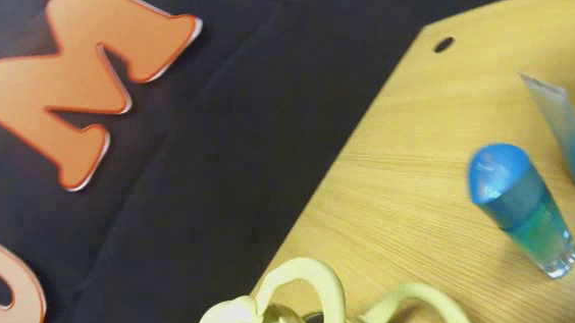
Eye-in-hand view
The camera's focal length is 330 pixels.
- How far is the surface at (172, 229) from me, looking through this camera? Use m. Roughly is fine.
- 0.56 meters
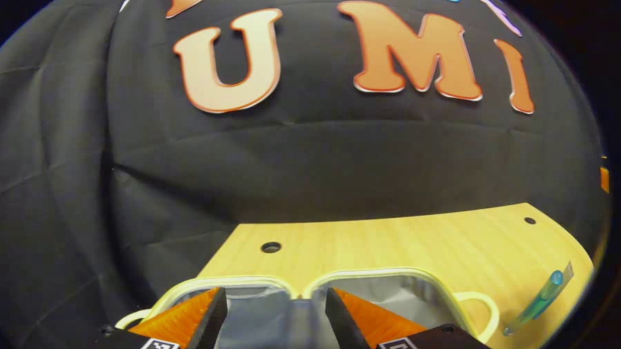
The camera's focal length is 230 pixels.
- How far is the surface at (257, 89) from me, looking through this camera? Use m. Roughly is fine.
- 0.51 meters
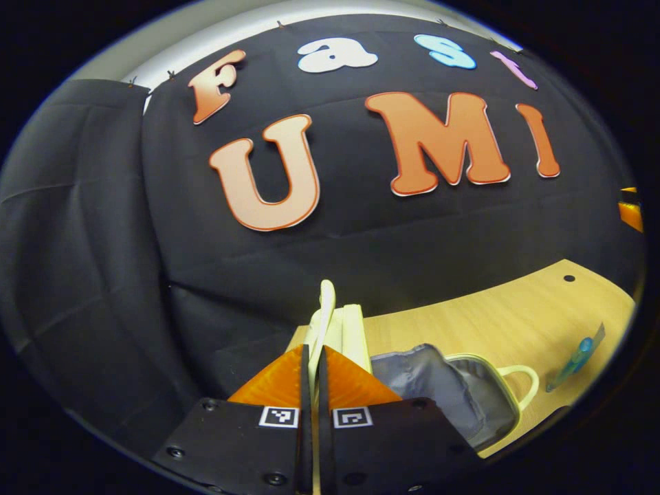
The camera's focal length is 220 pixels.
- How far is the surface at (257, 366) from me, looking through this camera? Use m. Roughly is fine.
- 0.61 meters
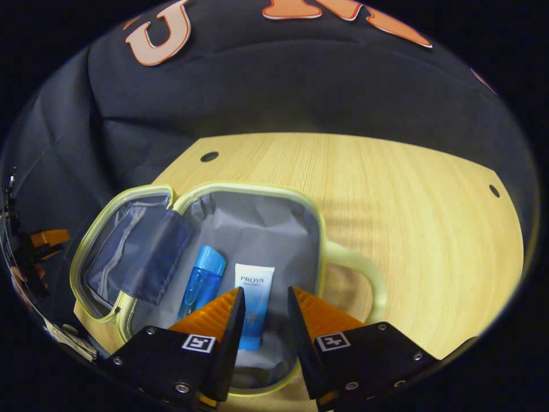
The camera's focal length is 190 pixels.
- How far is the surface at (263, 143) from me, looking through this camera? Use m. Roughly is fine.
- 0.44 meters
